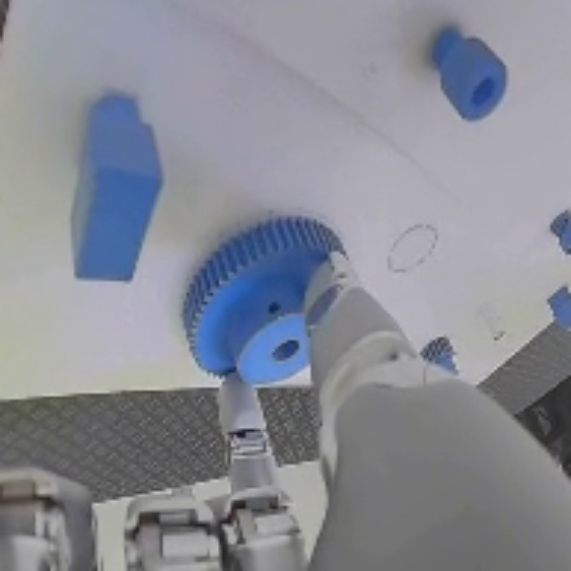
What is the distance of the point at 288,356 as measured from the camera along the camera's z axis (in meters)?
0.143

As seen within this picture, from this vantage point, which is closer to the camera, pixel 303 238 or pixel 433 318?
pixel 303 238

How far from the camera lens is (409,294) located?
0.193m

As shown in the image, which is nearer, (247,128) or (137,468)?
(247,128)

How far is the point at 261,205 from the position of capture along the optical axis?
0.121 metres

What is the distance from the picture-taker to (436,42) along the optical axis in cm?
8.7

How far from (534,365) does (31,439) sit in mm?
501

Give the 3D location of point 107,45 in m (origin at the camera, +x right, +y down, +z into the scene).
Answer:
(-0.035, -0.039, 0.074)

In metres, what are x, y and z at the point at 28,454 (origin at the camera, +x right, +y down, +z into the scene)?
(-0.114, 0.049, 0.151)

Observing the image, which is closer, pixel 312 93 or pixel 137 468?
pixel 312 93

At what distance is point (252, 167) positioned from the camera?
0.110 meters

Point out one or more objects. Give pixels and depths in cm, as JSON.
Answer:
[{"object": "gear", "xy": [261, 294], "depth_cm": 12.4}, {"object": "blue block", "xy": [113, 184], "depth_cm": 6.7}]

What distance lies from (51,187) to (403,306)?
0.161 m

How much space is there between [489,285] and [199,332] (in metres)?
0.174

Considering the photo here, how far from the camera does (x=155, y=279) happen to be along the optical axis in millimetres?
122

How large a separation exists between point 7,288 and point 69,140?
0.127ft

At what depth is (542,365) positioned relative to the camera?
448 millimetres

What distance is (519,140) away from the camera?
138 mm
